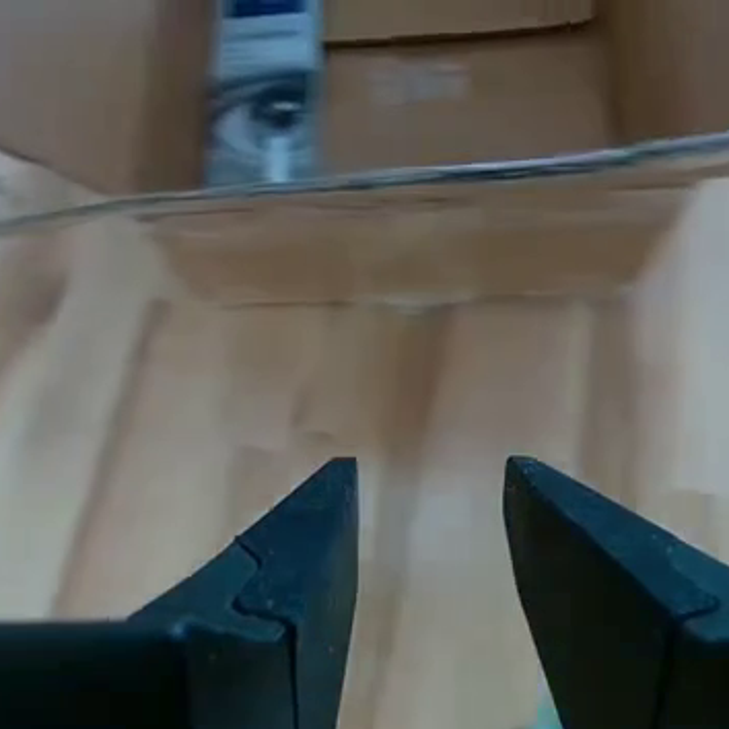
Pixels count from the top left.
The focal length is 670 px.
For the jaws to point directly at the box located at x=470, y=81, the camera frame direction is up.
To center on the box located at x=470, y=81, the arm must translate right.
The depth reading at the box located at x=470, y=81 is 14.5 inches.
